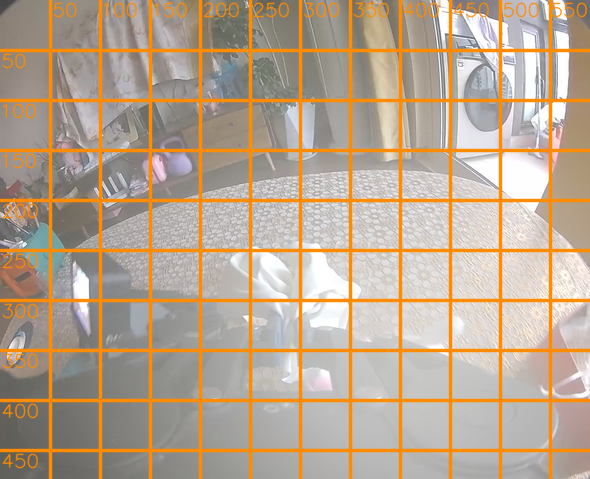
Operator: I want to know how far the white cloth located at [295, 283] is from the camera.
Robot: 14.7 cm
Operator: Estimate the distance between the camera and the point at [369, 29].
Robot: 97.3 cm
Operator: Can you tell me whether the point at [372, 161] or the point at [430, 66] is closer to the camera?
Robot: the point at [430, 66]
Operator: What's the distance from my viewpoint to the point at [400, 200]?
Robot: 44.6 cm
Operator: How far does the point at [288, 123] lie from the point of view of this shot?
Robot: 148.4 cm
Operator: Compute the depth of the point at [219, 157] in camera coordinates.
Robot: 155.3 cm
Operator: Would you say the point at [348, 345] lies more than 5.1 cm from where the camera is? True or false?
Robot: true
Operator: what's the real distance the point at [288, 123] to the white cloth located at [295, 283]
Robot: 154.0 cm
